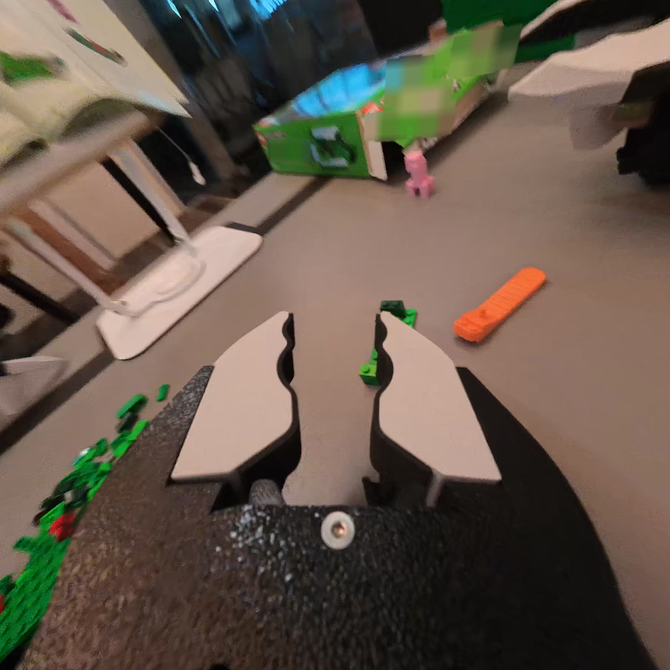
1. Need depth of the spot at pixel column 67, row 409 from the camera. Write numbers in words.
thirty centimetres
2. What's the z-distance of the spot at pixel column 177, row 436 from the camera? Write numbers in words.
seven centimetres
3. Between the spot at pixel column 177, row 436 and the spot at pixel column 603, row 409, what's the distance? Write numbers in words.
eighteen centimetres
